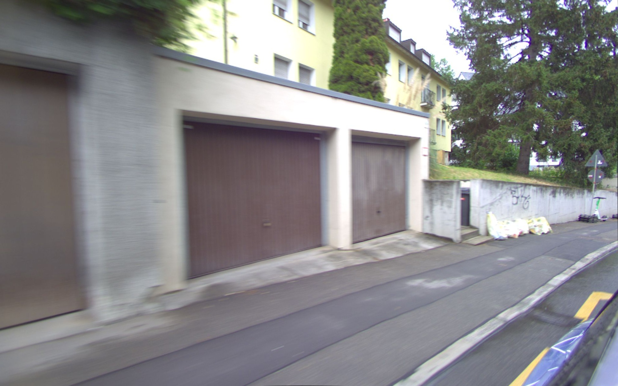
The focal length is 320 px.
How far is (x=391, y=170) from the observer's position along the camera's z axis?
7.77 m

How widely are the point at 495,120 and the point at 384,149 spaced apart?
19.1 metres

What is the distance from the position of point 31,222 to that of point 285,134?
3.55 meters

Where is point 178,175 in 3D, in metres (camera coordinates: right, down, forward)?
(-1.70, -0.18, 4.29)

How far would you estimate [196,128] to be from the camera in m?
4.46

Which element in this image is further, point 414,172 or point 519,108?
point 519,108

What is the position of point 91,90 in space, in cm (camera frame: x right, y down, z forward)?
(-202, -90, 303)

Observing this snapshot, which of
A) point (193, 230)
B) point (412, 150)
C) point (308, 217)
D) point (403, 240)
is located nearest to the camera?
point (193, 230)

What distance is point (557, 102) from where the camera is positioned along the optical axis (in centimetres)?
1671

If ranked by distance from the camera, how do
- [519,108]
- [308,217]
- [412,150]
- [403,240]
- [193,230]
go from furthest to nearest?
1. [519,108]
2. [412,150]
3. [403,240]
4. [308,217]
5. [193,230]

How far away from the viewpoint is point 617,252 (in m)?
7.87

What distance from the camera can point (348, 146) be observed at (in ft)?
20.4

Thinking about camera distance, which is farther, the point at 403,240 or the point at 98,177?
the point at 403,240

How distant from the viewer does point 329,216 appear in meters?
6.28

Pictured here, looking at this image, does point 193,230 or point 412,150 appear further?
point 412,150

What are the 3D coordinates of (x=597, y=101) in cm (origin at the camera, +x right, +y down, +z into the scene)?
(1816, -526, 1981)

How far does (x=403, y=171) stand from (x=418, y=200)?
0.85 metres

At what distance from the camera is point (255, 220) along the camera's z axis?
5.14 metres

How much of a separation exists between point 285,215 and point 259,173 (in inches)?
34.5

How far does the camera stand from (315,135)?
602cm

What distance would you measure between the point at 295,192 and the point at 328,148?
1.16 metres

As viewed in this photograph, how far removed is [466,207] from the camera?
909 cm

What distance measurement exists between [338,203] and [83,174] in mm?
4123
